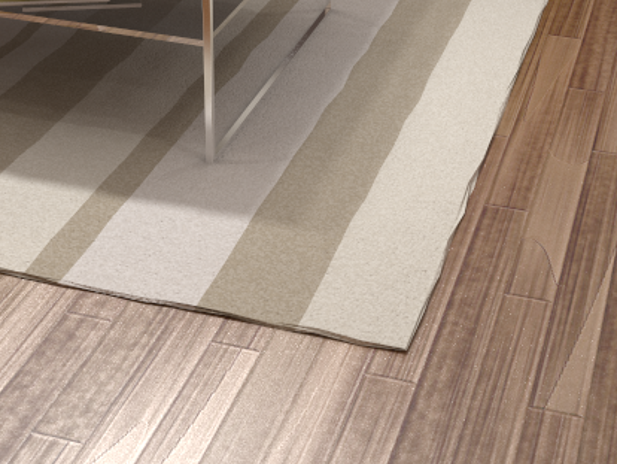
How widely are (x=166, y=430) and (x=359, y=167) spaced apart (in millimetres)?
843

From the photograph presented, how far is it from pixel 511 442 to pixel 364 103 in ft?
3.63

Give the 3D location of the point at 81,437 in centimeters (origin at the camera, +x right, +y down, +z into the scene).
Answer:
(-33, 30, 196)

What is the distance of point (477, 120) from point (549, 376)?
0.86 metres

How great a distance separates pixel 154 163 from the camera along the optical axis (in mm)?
2641

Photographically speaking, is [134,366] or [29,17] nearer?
[134,366]

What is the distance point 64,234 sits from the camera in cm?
240

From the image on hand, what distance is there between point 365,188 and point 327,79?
489 millimetres

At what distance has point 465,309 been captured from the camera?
225 cm

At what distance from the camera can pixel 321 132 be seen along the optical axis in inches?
109

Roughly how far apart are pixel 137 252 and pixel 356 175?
19.6 inches

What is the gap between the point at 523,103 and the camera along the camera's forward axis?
2.91 metres

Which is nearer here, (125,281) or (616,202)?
(125,281)

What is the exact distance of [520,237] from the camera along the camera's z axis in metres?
2.44

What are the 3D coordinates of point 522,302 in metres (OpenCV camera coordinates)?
(0.36, 0.12, 2.27)

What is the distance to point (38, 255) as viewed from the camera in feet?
7.70

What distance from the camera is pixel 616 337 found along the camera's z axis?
2.19 m

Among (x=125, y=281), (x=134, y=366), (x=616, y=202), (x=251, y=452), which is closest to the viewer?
(x=251, y=452)

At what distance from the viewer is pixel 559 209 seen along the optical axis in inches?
99.6

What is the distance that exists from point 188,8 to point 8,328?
81 cm

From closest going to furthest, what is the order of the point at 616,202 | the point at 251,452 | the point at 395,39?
the point at 251,452 < the point at 616,202 < the point at 395,39

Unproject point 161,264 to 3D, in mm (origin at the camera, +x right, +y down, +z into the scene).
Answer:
(-257, 56, 2333)

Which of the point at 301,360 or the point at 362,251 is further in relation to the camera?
the point at 362,251
